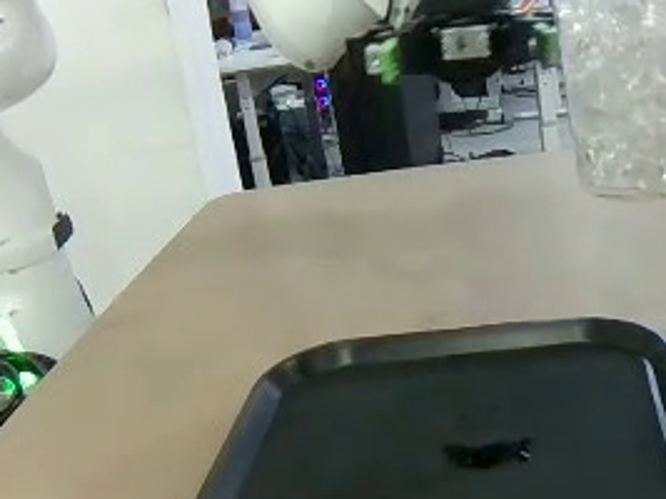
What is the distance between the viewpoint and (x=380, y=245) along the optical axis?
0.801 m

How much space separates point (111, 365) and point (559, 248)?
0.360m

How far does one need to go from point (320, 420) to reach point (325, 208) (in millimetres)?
431

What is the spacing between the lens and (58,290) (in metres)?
0.952

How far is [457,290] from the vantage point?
2.185ft

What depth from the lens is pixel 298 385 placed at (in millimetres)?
580

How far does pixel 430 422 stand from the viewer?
498 millimetres

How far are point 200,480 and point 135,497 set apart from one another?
1.51 inches

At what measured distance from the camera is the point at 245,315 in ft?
2.334

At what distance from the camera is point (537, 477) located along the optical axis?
0.428m

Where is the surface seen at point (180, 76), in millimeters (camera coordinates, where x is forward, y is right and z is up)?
(1975, -342, 380)

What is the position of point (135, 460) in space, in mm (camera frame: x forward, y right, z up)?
(533, -121, -126)

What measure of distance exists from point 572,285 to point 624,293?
0.141 ft

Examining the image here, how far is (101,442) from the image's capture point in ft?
1.845

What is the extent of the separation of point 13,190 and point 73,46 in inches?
46.43

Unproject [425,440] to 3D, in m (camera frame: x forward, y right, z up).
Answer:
(0.485, 0.049, -0.104)

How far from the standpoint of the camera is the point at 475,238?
767 mm

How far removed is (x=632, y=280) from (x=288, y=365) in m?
0.248
